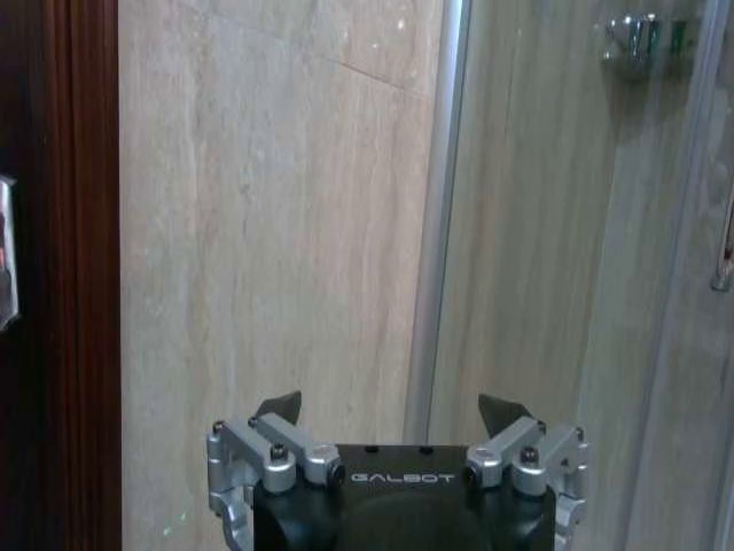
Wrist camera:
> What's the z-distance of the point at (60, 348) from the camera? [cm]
Roughly 41.5 cm.
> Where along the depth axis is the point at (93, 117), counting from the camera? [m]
0.404 m or so.
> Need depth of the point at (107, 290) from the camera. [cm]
43.1 cm.
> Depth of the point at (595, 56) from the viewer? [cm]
It's about 52.5 cm away.
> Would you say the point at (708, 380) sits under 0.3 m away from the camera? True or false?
False
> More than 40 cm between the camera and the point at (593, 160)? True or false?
True
